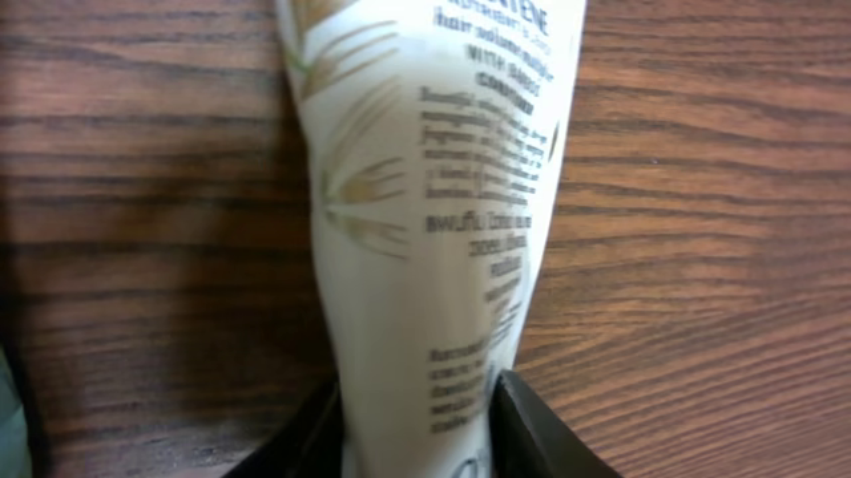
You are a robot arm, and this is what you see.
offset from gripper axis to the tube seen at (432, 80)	right: 2mm; up: 65mm
